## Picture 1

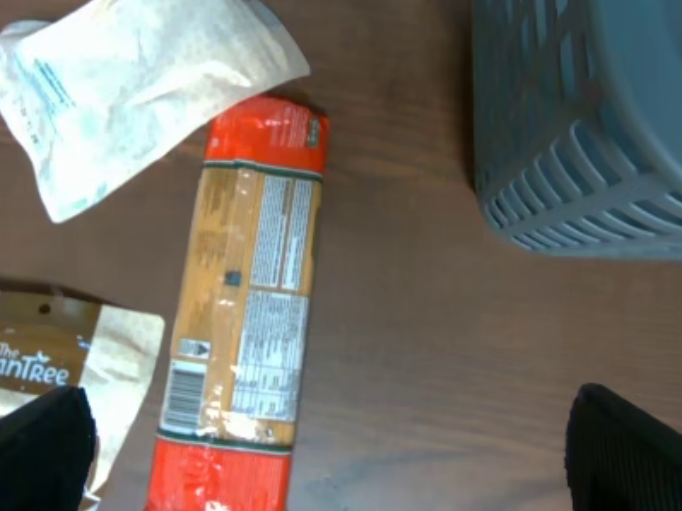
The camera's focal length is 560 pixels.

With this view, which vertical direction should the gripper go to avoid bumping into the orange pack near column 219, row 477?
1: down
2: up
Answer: 2: up
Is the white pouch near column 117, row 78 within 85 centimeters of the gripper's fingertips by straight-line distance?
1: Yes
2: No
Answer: 1: Yes
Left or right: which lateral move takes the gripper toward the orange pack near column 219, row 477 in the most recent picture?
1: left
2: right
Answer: 1: left
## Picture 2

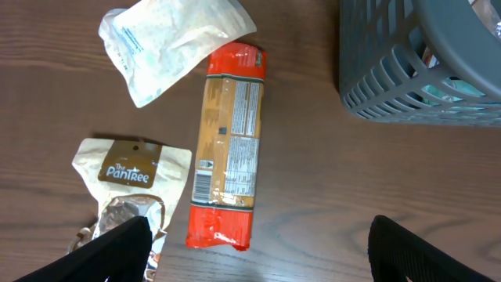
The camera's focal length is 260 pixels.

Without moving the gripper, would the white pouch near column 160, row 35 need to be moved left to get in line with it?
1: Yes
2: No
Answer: 2: No
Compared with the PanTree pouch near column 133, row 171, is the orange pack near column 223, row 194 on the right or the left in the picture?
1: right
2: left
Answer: 1: right
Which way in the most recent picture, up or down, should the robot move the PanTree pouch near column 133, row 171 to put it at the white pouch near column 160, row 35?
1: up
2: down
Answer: 1: up
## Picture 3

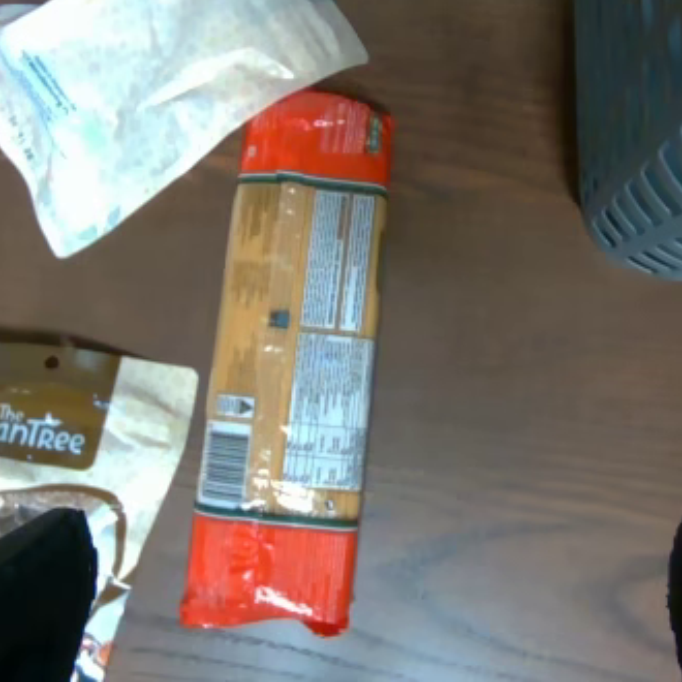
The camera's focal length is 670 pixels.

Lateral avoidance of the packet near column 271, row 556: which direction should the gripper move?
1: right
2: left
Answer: 1: right
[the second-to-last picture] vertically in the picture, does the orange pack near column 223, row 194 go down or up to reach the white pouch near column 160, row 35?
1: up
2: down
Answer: 1: up
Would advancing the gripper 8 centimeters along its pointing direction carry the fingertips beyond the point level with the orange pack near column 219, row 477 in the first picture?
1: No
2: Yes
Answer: 1: No
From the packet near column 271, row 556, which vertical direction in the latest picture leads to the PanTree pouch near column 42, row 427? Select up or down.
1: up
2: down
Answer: 1: up
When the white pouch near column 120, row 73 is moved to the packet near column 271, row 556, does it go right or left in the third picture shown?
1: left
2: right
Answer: 2: right
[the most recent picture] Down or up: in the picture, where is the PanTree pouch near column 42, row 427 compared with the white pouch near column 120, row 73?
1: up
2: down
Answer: 2: down
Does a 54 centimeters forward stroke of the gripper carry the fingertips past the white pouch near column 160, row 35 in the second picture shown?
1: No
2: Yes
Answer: 2: Yes
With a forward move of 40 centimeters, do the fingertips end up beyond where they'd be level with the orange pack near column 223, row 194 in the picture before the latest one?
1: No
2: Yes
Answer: 2: Yes
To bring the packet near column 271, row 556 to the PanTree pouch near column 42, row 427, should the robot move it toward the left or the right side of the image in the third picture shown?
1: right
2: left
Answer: 2: left
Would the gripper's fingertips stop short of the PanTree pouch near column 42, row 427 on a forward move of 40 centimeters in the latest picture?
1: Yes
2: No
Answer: 2: No
